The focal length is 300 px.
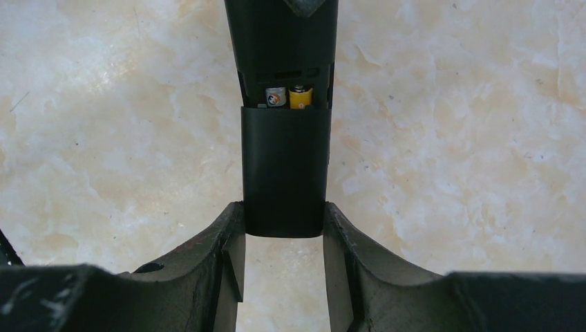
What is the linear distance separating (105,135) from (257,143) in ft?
0.52

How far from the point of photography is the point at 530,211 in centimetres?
26.2

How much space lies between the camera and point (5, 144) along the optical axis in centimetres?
21.7

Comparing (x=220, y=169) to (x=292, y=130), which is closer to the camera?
(x=292, y=130)

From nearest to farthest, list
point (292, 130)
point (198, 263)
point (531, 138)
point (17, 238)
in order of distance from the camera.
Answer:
1. point (198, 263)
2. point (292, 130)
3. point (17, 238)
4. point (531, 138)

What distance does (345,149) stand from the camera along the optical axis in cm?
24.3

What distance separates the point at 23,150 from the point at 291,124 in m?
0.22

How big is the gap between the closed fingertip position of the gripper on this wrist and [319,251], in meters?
0.11

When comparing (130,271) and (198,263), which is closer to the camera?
(198,263)

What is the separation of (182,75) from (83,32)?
0.08 meters

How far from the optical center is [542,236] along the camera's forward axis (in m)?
0.26

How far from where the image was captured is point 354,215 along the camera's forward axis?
0.806ft

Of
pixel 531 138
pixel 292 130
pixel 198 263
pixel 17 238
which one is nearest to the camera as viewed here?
pixel 198 263

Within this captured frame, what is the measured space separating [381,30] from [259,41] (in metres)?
0.17

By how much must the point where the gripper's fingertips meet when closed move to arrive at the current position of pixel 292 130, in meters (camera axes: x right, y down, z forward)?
(0.004, -0.036, -0.022)

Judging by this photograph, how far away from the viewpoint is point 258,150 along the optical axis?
129 millimetres

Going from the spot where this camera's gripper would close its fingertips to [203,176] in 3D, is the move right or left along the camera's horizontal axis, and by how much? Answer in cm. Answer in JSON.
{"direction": "left", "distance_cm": 6.6}

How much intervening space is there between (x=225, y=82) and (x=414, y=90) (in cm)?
15.5

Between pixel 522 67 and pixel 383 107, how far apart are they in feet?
0.43

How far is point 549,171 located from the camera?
0.863 ft

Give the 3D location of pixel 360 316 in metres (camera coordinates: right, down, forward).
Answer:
(0.015, 0.032, 0.065)

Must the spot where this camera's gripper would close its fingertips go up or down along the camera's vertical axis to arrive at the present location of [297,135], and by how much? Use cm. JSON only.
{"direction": "up", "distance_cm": 3.4}

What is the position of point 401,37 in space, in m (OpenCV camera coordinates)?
(0.089, -0.108, 0.245)

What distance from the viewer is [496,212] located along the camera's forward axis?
0.849 ft

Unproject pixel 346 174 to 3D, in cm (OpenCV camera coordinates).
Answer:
(4.3, 0.5, 24.4)

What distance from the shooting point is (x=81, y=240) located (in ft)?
0.74

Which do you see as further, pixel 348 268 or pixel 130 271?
pixel 130 271
